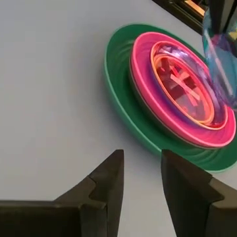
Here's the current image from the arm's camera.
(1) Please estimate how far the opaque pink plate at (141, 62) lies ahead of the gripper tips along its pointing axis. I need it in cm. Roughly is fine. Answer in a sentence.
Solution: Projected onto the approach axis, the distance from the fingertips to the opaque pink plate at (141, 62) comes to 18cm.
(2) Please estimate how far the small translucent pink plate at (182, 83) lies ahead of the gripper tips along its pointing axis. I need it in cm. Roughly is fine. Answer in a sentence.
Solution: Projected onto the approach axis, the distance from the fingertips to the small translucent pink plate at (182, 83) comes to 23cm.
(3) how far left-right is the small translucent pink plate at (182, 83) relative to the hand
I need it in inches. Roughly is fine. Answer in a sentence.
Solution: The side offset from the fingertips to the small translucent pink plate at (182, 83) works out to 3in right.
